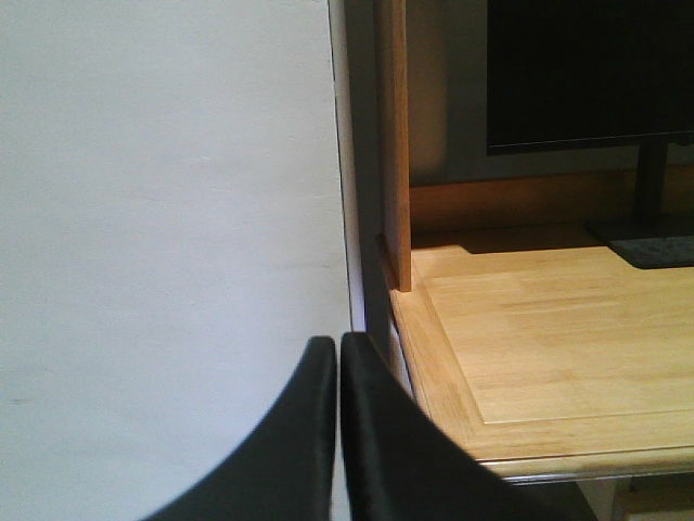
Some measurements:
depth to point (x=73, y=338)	0.742 m
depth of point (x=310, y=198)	0.673 m
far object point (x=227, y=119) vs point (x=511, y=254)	point (x=511, y=254)
